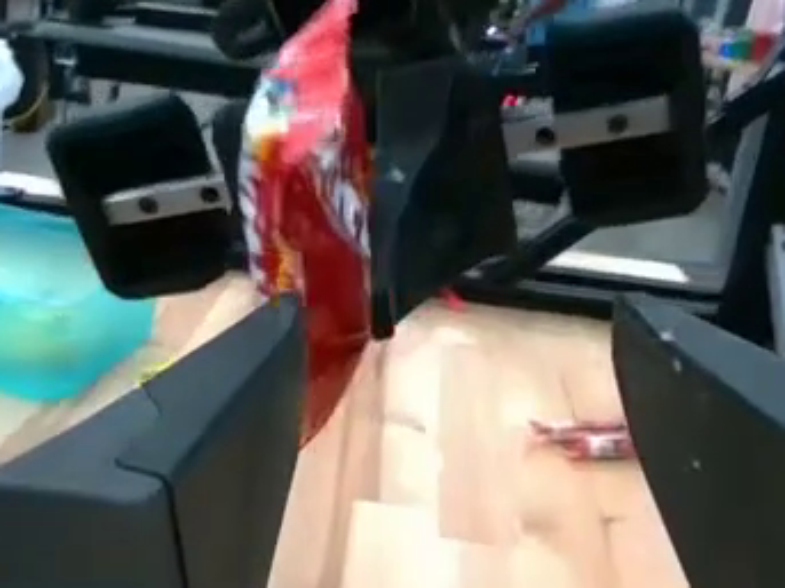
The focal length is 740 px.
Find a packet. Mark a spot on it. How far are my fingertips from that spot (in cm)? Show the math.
Where the fingertips would meet: pixel (464, 324), depth ~ 11.0 cm
Packet: pixel (305, 138), depth ~ 11.3 cm
Forward = object depth - fingertip depth = 11.3 - 11.0 = 0.3 cm
Right of the fingertips ~ -2.4 cm
Down from the fingertips ~ -2.8 cm
Straight-line distance = sqrt(forward**2 + right**2 + down**2) = sqrt(0.3**2 + (-2.4)**2 + (-2.8)**2) = 3.7 cm
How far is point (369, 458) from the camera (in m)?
0.420
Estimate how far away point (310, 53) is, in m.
0.126
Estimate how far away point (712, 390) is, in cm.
7.8
